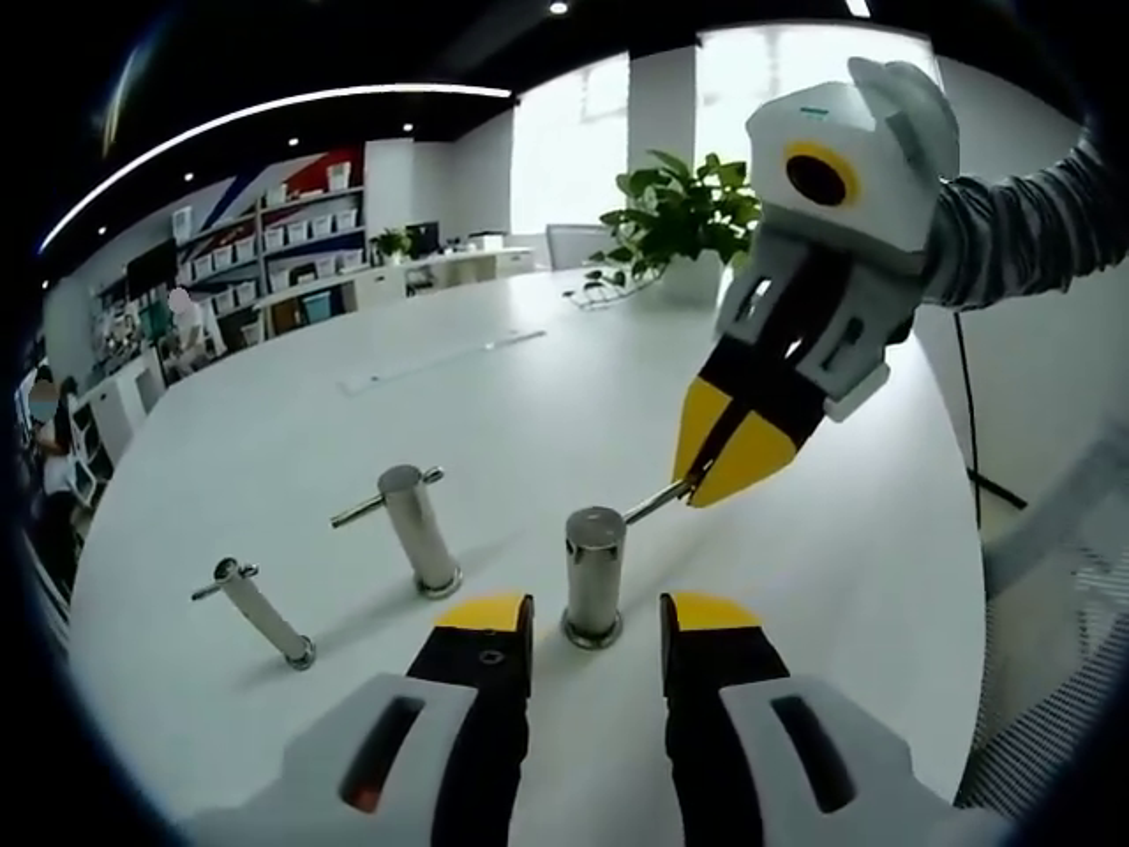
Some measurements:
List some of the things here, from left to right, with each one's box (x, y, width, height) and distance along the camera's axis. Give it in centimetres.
white storage bin: [286, 221, 23, 24], 309.7 cm
white storage bin: [310, 214, 23, 24], 333.3 cm
white storage bin: [326, 162, 25, 30], 320.0 cm
white storage bin: [333, 208, 25, 23], 355.2 cm
green potted plant: [372, 228, 39, 37], 260.7 cm
metal cylinder: [378, 466, 84, 134], 12.7 cm
metal cylinder: [561, 506, 67, 143], 11.4 cm
green potted plant: [586, 150, 174, 157], 65.8 cm

